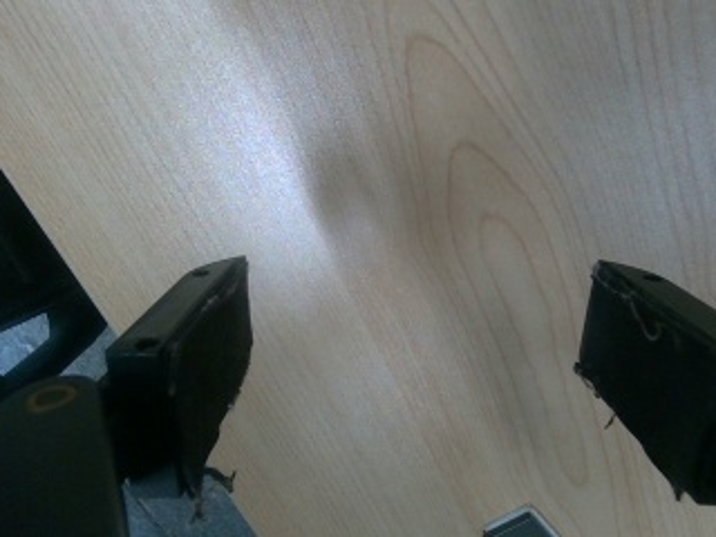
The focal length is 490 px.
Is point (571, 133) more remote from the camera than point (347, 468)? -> No
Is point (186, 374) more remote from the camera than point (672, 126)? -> No
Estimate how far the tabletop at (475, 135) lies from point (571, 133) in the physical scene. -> Around 0.025 metres
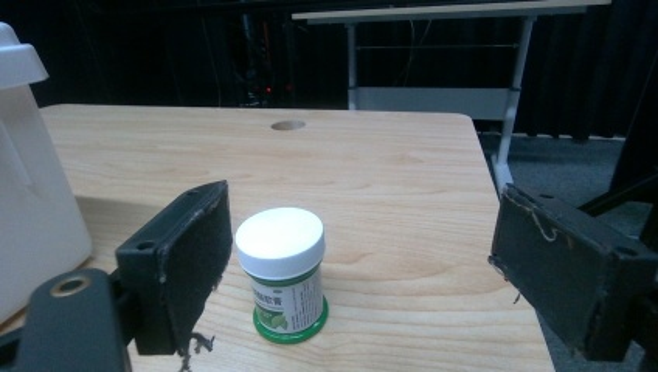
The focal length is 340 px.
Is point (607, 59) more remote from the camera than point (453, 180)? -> Yes
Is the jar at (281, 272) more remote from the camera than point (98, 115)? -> No
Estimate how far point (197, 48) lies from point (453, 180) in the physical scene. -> Around 2.052 metres
